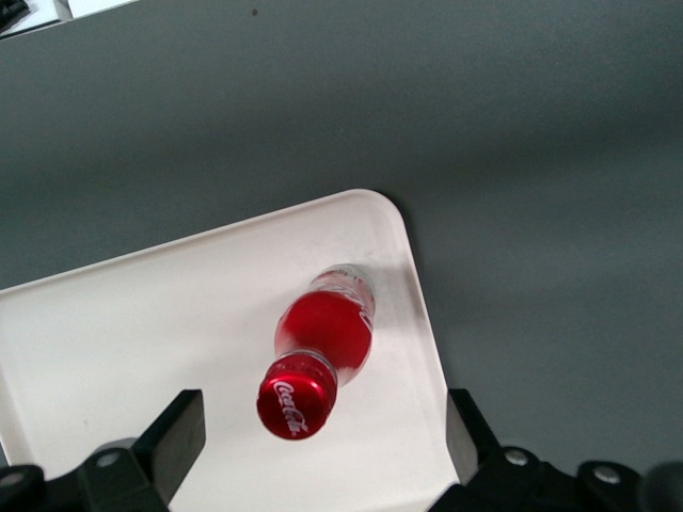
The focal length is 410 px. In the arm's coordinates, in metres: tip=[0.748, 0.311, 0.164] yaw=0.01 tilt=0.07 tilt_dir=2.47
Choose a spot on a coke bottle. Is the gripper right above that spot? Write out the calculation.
Coke bottle: pixel (321, 347)
Spot straight below the gripper: (320, 397)
Gap right in the picture ≈ -0.003 m
Gap up in the picture ≈ 0.010 m
Picture right, in the arm's axes = (cos(yaw), sin(yaw)) = (cos(0.01), sin(0.01)) = (1.000, 0.010)
Picture up, in the arm's axes = (-sin(yaw), cos(yaw)) = (-0.010, 1.000)
Move = gap right × picture right + gap up × picture up = -0.003 × (1.000, 0.010) + 0.010 × (-0.010, 1.000) = (-0.003, 0.010) m
Goal = tip + move = (0.748, 0.311) + (-0.003, 0.010) = (0.745, 0.321) m
Distance to move = √((-0.003)² + 0.010²) = 0.010 m
Lined up (within 0.02 m)? 0.010 < 0.02, so yes
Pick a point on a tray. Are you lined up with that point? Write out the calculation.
Tray: pixel (129, 340)
Spot straight below the gripper: (320, 397)
Gap right in the picture ≈ -0.180 m
Gap up in the picture ≈ -0.028 m, ignoring height (the point only appears above the landing spot because of the viewpoint)
Picture right, in the arm's axes = (cos(yaw), sin(yaw)) = (cos(0.01), sin(0.01)) = (1.000, 0.010)
Picture up, in the arm's axes = (-sin(yaw), cos(yaw)) = (-0.010, 1.000)
Move = gap right × picture right + gap up × picture up = -0.180 × (1.000, 0.010) + (-0.028) × (-0.010, 1.000) = (-0.180, -0.030) m
Goal = tip + move = (0.748, 0.311) + (-0.180, -0.030) = (0.568, 0.281) m
Distance to move = √((-0.180)² + (-0.030)²) = 0.182 m
Lined up (within 0.02 m)? 0.182 ≥ 0.02, so no
